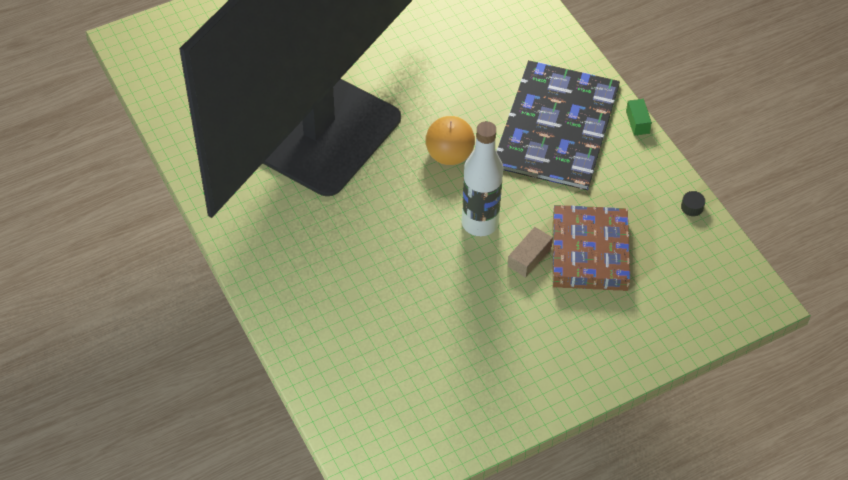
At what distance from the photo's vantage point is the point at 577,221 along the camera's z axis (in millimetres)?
2455

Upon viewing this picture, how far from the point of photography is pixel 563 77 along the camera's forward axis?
104.56 inches

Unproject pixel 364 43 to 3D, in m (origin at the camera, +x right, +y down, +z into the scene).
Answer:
(-0.097, -0.320, 2.531)

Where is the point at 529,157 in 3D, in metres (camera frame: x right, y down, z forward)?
(0.173, -0.136, 2.553)

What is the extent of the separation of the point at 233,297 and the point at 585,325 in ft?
1.784

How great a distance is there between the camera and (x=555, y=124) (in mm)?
2595

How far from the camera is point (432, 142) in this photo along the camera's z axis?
2512 mm

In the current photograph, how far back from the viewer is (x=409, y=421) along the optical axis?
89.66 inches

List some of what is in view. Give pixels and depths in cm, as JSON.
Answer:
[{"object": "block", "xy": [638, 117], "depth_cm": 258.2}, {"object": "cap", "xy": [693, 203], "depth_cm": 249.1}]

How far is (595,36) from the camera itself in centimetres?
387.9

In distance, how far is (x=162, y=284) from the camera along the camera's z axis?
3.431 metres

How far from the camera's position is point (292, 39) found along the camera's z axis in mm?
2302

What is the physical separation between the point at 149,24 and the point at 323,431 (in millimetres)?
874

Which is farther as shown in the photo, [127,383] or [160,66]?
[127,383]

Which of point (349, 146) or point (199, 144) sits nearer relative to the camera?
point (199, 144)

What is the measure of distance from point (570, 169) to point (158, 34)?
2.517 ft

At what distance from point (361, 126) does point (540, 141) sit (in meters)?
0.299

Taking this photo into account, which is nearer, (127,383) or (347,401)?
(347,401)
